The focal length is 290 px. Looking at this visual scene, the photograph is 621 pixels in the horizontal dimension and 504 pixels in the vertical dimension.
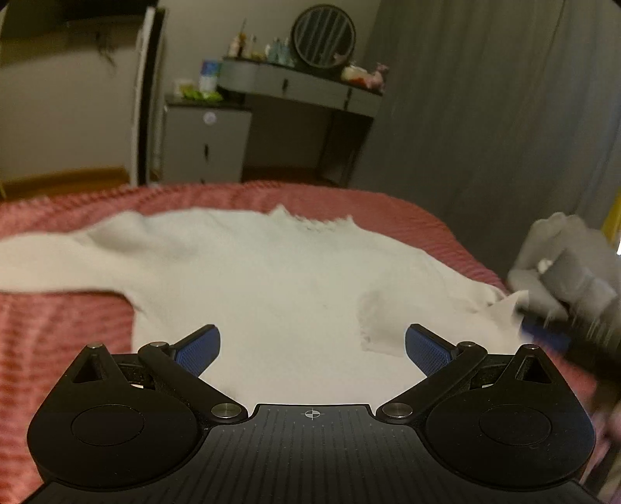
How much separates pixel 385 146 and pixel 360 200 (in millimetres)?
1058

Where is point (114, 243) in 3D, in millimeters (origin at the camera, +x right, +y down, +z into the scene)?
(-226, -16, 280)

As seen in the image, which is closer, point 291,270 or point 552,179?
point 291,270

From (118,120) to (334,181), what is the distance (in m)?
1.409

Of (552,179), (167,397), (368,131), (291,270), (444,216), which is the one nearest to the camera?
(167,397)

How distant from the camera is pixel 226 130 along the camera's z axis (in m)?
1.171

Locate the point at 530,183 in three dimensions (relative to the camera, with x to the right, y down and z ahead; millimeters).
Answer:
(882, -298, 899)

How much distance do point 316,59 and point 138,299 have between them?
5.582 ft

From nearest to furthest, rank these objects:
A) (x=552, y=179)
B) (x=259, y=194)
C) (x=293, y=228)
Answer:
(x=293, y=228) → (x=259, y=194) → (x=552, y=179)

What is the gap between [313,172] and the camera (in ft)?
6.574

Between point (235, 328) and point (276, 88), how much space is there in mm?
1244

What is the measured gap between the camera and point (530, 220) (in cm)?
93.1

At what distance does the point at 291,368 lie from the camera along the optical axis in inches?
9.73

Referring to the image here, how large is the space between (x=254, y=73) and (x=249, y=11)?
1.567 ft

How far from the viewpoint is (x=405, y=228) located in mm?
551

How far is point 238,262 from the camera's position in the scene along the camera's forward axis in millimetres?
341

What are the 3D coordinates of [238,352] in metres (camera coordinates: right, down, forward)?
(-0.064, 0.085, 0.244)

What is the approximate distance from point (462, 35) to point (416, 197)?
90.5 cm

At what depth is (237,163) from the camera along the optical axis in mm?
1298

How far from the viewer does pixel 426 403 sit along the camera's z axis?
0.064m

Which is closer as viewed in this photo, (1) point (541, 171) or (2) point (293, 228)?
(2) point (293, 228)

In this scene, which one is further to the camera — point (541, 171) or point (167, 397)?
point (541, 171)

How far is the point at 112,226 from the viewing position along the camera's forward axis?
275mm
